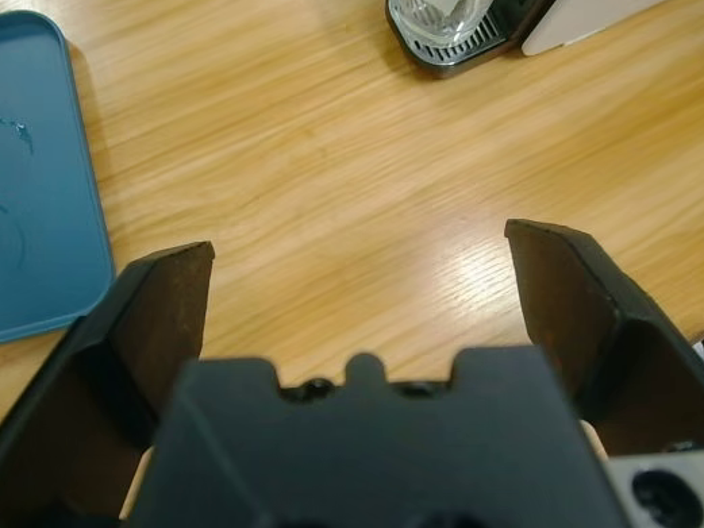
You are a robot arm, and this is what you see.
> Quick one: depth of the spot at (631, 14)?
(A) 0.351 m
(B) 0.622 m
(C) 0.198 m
(A)
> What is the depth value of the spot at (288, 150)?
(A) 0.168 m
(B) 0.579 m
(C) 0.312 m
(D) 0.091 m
(C)
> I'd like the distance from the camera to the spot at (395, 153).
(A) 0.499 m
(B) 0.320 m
(B)
